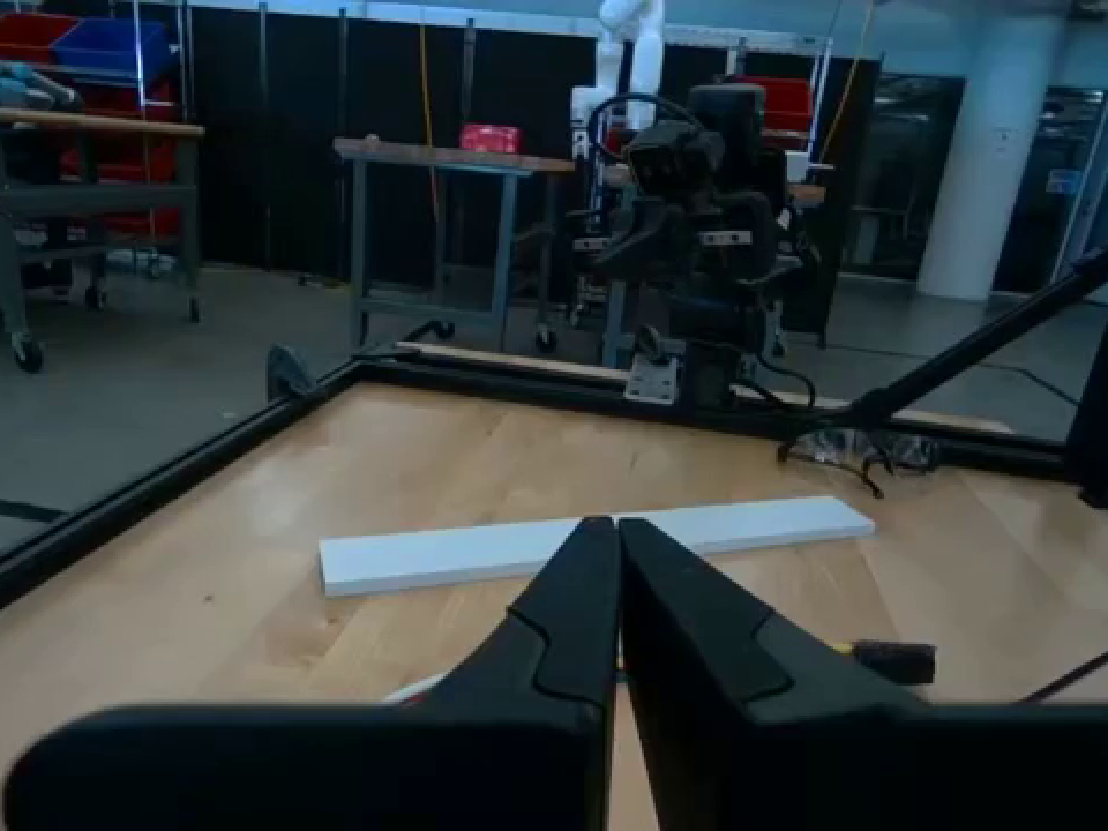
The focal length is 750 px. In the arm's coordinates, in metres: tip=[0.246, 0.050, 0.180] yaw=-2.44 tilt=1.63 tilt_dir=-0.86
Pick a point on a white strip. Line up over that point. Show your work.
White strip: at (458, 555)
Going straight down, the gripper lands: below the image
Gap right in the image ≈ -0.052 m
Gap up in the image ≈ 0.316 m
Image right, in the arm's axes = (cos(yaw), sin(yaw)) = (cos(-2.44), sin(-2.44)) = (-0.764, -0.645)
Image up, in the arm's axes = (-sin(yaw), cos(yaw)) = (0.645, -0.764)
Move = gap right · image right + gap up · image up = -0.052 · (-0.764, -0.645) + 0.316 · (0.645, -0.764) = (0.244, -0.208) m
New position = tip + move = (0.246, 0.050) + (0.244, -0.208) = (0.490, -0.158) m
Length of the move = √(0.244² + (-0.208)²) = 0.321 m
Lined up before the move (within 0.02 m)? 0.321 ≥ 0.02, so no
